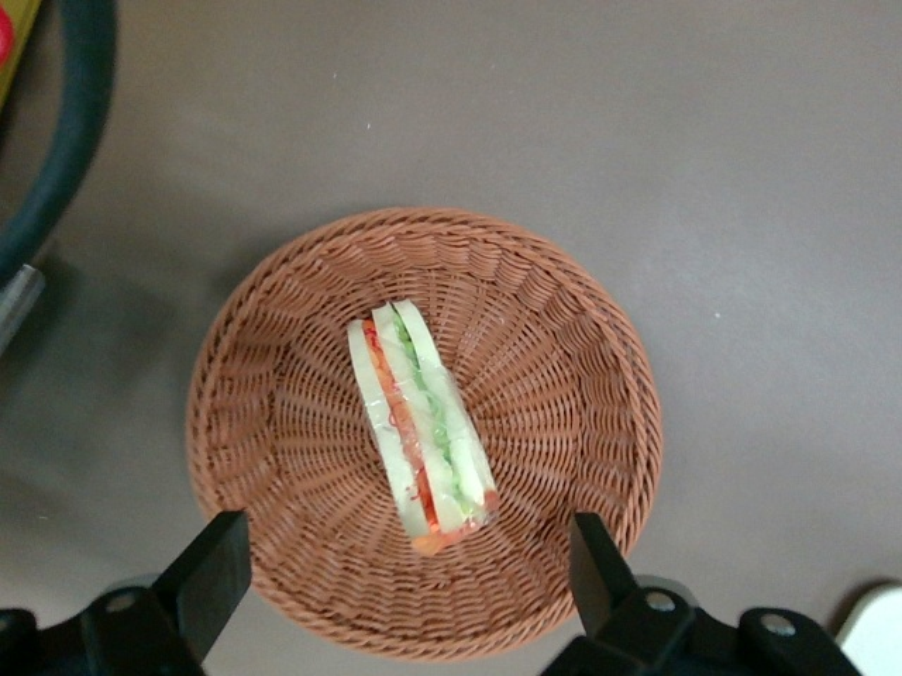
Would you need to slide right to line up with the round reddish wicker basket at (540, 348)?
Yes
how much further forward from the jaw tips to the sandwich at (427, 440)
Roughly 11.7 cm
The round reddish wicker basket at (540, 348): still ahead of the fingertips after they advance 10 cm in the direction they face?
Yes
